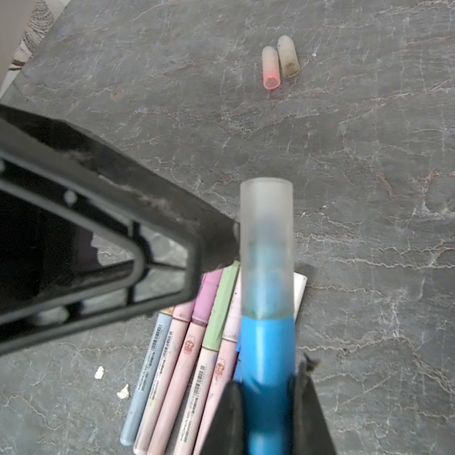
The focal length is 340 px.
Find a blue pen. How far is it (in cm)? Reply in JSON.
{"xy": [269, 366], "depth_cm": 8.5}
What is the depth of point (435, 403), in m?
0.175
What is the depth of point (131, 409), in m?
0.230
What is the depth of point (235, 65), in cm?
34.7
